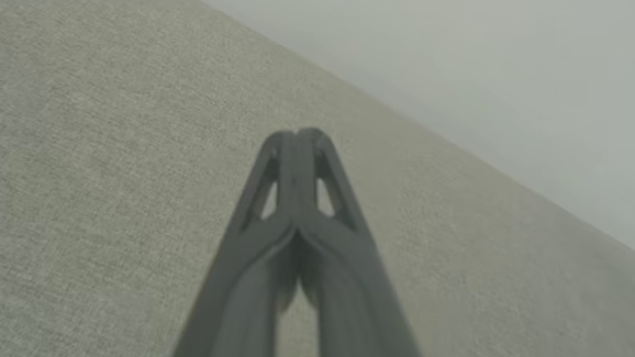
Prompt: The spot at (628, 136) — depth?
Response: That's 71.5 centimeters.

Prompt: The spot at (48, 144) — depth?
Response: That's 23.6 centimeters.

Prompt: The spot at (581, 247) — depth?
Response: That's 47.3 centimeters.

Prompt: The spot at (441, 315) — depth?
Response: That's 30.2 centimeters.

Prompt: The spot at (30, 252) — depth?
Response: That's 20.3 centimeters.

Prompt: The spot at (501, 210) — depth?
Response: That's 43.6 centimeters.

